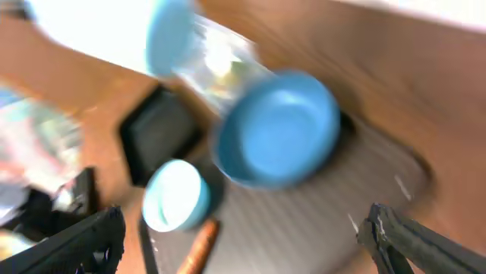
Prompt: left or right to line up w/ the brown tray @ [287, 233]?
Response: right

Prompt: Find: distance between gripper tips and the bowl @ [277, 133]. I need it in cm. A rough figure will do. Say it as you would aloud.
Response: thirty-four centimetres

Prompt: Moving forward 10 centimetres along where it's aimed, does the hand stay short of the brown tray @ [287, 233]? Yes or no?
Response: yes

Prompt: I'm the arm. In my wrist camera, how far is the brown tray @ [287, 233] above or below where I'm pointing (cm)? A rough figure will do. Say it as you would aloud.
Response: nineteen centimetres down

